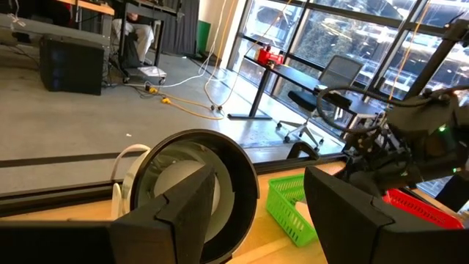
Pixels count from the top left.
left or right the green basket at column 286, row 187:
right
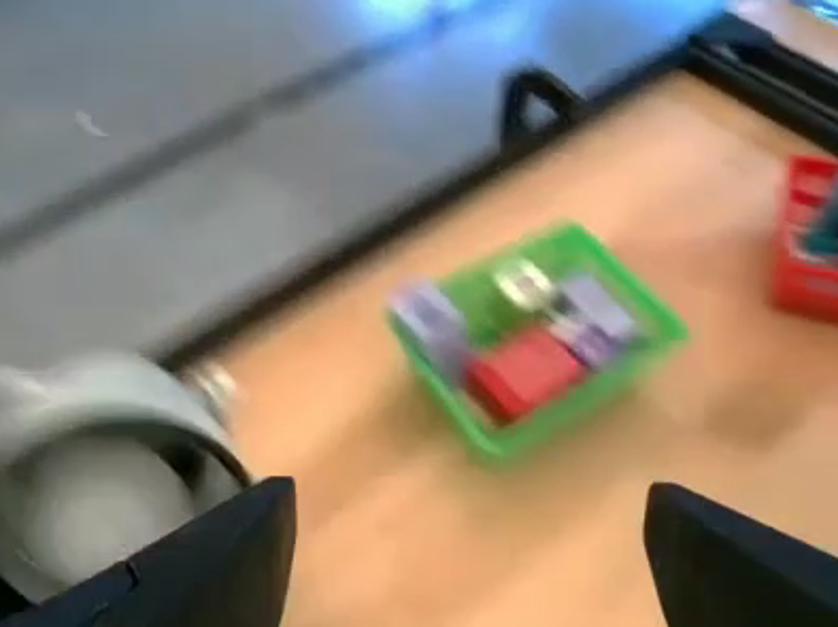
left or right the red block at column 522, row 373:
right
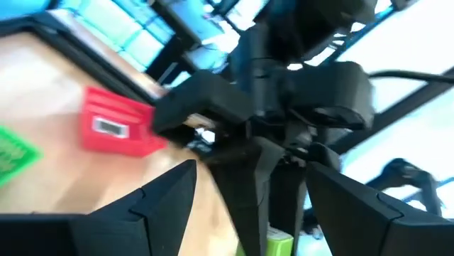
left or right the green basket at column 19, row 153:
left
